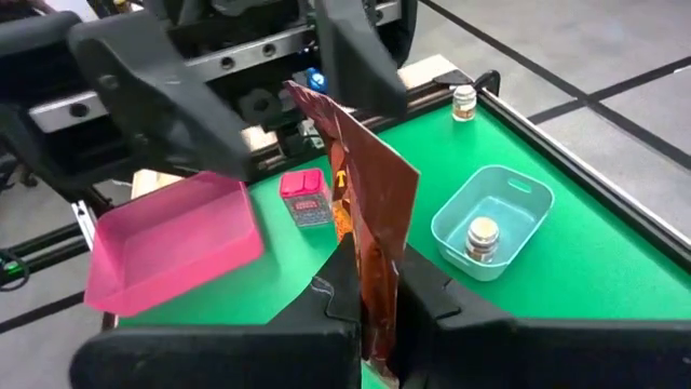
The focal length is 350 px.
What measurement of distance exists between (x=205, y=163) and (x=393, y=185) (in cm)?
7.1

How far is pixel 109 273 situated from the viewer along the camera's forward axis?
0.54 meters

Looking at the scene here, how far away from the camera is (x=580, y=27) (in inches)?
92.77

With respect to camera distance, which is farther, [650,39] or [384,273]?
[650,39]

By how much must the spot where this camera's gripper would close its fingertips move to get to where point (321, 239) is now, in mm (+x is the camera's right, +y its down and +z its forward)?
(-45, 55, 445)

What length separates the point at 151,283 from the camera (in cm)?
49.7

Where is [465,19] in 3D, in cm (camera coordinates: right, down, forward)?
(97.4, -137.0, 277.6)

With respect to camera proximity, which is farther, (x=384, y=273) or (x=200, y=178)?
(x=200, y=178)

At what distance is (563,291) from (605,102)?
186.9 cm

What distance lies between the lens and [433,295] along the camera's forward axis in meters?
0.07

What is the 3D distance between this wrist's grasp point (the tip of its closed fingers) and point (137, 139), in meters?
0.10

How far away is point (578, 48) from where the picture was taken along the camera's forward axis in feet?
7.21

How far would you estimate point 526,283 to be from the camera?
17.31 inches

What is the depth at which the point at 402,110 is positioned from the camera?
0.383 ft

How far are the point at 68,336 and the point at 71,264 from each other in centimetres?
44.3

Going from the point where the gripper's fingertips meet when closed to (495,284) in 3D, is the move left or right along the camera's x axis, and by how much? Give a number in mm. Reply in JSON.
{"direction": "right", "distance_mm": 183}

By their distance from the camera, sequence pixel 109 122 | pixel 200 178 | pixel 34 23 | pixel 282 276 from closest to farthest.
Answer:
pixel 34 23 < pixel 109 122 < pixel 282 276 < pixel 200 178

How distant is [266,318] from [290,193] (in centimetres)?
17.8

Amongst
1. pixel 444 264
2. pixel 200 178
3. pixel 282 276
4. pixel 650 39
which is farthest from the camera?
pixel 650 39

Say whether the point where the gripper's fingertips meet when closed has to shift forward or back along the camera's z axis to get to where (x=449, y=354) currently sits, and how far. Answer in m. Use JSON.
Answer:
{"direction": "back", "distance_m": 0.054}

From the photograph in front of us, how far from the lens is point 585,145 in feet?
5.43

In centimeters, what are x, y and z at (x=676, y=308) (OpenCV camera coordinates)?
(37.0, 12.9, 38.7)

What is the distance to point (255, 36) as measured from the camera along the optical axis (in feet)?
0.52

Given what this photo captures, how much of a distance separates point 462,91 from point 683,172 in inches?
57.05

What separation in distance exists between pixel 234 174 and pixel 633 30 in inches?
117.16

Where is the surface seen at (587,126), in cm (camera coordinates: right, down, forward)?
(121.5, -32.5, 172.9)
